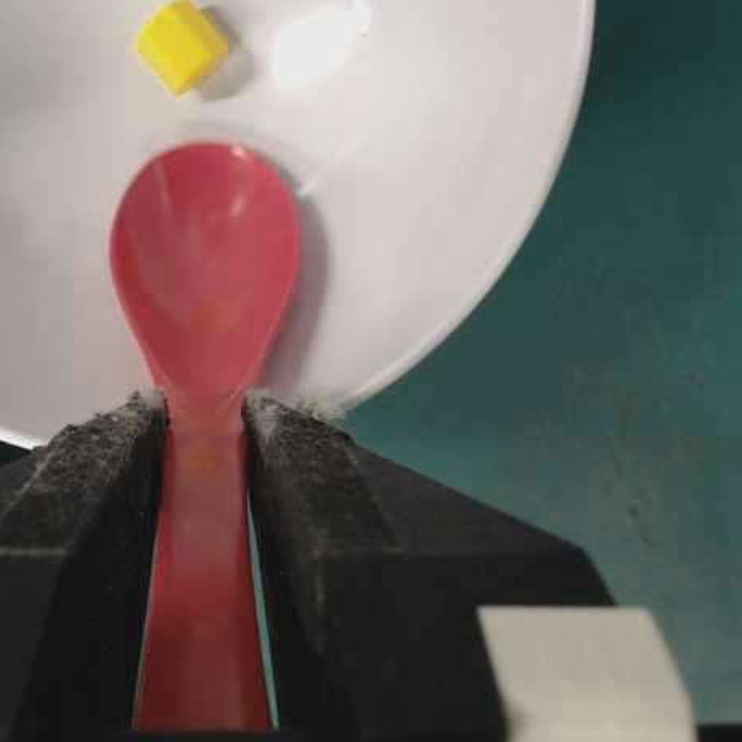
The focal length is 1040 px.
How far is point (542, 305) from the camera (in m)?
0.24
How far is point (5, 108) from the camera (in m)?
0.24
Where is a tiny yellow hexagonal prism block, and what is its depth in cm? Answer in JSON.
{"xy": [180, 40], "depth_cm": 22.3}
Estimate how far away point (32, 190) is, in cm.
23.7
